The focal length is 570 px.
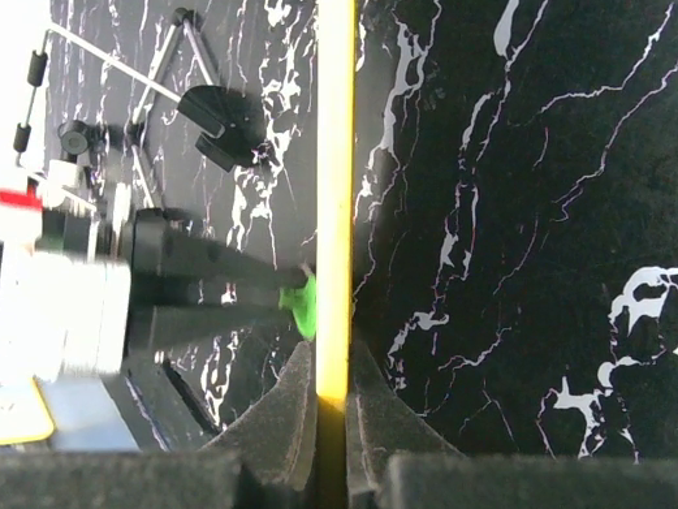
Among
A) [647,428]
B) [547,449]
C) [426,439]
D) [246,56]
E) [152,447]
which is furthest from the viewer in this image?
[152,447]

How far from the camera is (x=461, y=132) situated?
26.4 cm

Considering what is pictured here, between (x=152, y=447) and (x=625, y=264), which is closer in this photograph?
(x=625, y=264)

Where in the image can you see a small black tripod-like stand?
[178, 98]

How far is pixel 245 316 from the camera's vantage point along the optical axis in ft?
0.966

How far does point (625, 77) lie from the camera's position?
207mm

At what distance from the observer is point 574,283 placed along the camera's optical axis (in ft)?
0.735

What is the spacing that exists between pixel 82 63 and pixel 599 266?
67.2cm

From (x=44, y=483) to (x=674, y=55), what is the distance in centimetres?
22.3

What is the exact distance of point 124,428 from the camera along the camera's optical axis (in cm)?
64.8

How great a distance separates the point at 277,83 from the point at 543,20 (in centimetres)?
19.1

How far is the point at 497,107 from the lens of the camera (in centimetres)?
24.8

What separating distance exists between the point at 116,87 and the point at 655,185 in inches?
22.04

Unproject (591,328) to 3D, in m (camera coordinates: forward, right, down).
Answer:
(0.219, 0.099, 0.029)

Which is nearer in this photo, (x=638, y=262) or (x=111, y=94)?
(x=638, y=262)

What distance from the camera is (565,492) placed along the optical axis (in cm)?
3.3

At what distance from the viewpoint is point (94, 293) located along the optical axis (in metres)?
0.191

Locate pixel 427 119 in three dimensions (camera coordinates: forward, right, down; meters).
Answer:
(0.279, 0.043, -0.066)
